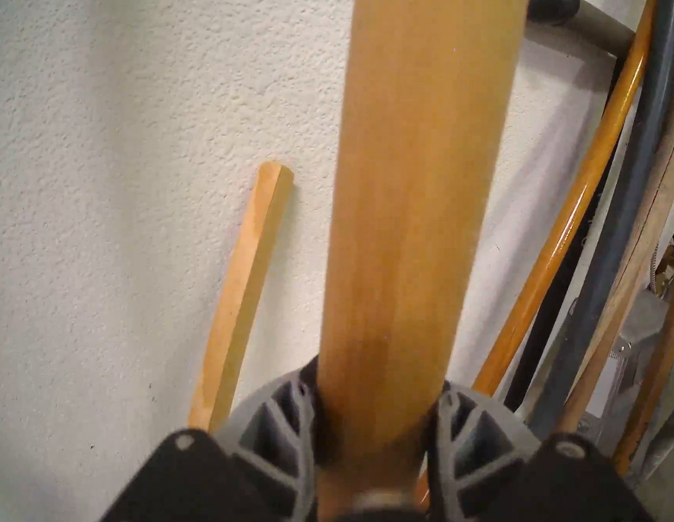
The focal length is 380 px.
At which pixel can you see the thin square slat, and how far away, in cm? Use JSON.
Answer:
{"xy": [242, 296], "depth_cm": 25.4}

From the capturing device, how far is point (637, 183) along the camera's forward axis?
34.1 centimetres

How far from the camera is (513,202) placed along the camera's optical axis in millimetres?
433

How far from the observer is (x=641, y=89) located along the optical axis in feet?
1.07

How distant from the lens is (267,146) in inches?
10.94

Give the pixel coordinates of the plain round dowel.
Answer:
(422, 156)

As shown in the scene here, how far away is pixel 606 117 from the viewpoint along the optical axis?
13.02 inches

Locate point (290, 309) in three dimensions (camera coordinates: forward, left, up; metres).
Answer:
(0.354, 0.044, -0.045)

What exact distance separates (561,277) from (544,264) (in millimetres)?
194

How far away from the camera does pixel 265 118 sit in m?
0.27

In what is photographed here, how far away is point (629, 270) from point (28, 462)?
0.64 meters

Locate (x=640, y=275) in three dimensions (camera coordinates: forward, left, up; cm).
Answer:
(39.6, -36.3, -1.6)

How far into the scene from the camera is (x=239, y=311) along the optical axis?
0.830ft

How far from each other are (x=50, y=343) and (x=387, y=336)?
296 millimetres

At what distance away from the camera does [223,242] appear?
29.6cm

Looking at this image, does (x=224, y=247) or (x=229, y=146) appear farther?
(x=224, y=247)

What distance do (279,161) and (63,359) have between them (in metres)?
0.23

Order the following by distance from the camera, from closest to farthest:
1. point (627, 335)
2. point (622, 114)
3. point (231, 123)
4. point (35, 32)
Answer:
point (35, 32), point (231, 123), point (622, 114), point (627, 335)

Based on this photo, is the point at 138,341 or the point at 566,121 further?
the point at 566,121
